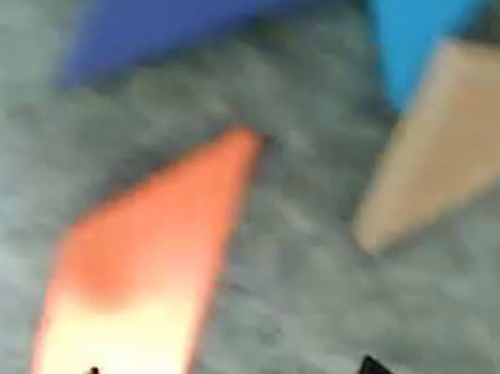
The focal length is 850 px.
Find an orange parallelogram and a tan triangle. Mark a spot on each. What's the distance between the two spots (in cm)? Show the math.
Orange parallelogram: pixel (141, 286), depth ≈ 13.3 cm
Tan triangle: pixel (478, 136), depth ≈ 12.2 cm
Offset across the image ≈ 5.3 cm
Depth offset = 13.3 - 12.2 = 1.1 cm
Distance = √(offset across the image² + depth offset²) = √(5.3² + 1.1²) = 5.4 cm
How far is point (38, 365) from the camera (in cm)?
14.1
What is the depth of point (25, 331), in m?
0.140
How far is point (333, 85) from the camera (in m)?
0.127
